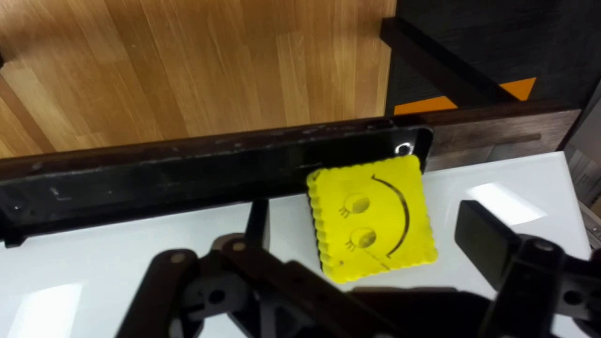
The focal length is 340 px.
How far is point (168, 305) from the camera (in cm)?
8.8
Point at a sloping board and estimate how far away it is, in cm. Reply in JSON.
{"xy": [107, 248], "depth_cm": 16.3}
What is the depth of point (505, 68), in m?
1.437
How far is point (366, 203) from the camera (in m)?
0.154
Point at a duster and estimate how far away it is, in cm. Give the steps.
Position in the image: (373, 223)
Edges: (314, 229), (426, 207)
Size in pixels = sqrt((426 - 314)**2 + (229 - 207)**2) = 114 px
Real size ~ 5.2 cm
Distance = focal length * real size / size in pixels = 340 * 5.2 / 114 = 15.5 cm
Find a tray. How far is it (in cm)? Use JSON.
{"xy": [155, 190], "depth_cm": 15.9}
